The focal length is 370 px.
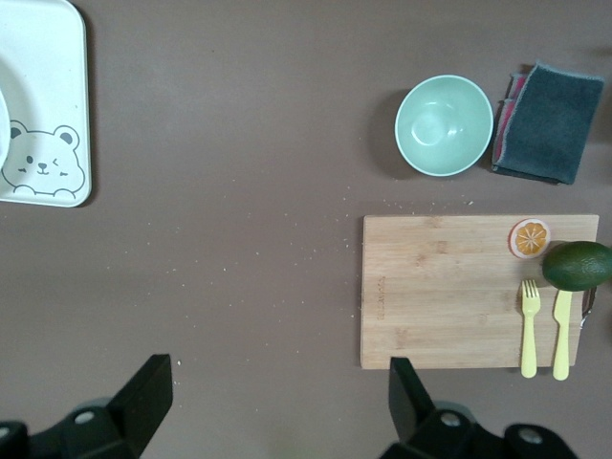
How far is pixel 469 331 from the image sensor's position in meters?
0.550

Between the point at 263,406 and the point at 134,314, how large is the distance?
0.823 feet

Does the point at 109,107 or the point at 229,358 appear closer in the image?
the point at 109,107

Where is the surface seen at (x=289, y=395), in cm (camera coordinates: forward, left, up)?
(58.9, 3.1, -26.3)

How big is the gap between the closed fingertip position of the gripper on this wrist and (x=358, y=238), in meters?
0.379

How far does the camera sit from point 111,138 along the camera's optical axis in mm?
504

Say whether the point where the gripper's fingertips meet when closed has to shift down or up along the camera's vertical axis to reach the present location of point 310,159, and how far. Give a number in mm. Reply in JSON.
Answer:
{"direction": "up", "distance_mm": 158}

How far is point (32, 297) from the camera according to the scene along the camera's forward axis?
55.5cm

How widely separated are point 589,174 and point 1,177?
2.698 feet

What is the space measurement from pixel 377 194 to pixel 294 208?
118 millimetres

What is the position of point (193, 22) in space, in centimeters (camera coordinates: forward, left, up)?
(47.2, 14.8, 26.9)

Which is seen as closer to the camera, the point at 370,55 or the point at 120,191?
the point at 370,55

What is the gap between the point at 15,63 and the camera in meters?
0.482

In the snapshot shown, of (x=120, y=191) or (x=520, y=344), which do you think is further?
(x=520, y=344)

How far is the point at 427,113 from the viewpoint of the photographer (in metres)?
0.482

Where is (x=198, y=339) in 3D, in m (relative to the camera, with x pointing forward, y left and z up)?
(0.569, 0.170, -0.168)

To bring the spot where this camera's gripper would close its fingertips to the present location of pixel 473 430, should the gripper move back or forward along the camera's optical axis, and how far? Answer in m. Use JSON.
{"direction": "back", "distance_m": 0.063}

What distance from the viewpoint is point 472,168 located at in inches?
20.07

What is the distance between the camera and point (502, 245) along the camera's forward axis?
51.9 cm

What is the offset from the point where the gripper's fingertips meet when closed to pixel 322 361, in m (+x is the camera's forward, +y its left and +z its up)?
(0.411, -0.033, -0.144)

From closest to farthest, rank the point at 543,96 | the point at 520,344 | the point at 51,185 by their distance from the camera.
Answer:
the point at 543,96, the point at 51,185, the point at 520,344

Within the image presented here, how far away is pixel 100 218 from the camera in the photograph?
0.528 m

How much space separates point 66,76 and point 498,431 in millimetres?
833

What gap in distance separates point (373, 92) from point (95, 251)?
1.496 ft

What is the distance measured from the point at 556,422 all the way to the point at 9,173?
0.913 meters

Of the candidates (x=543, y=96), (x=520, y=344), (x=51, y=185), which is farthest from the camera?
(x=520, y=344)

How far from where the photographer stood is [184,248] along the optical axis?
1.762ft
